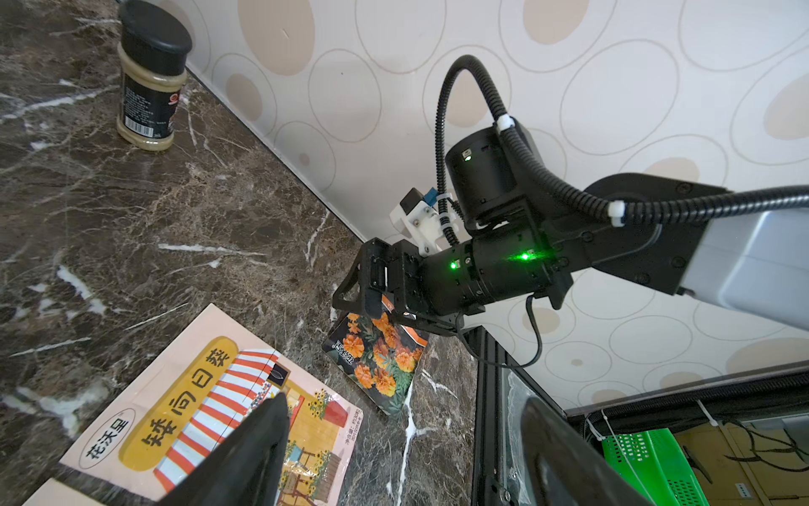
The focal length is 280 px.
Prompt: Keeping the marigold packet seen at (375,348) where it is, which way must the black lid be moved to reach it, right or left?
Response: Right

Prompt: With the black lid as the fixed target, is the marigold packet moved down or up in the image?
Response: Up

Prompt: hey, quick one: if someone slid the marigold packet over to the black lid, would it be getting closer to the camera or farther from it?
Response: Closer

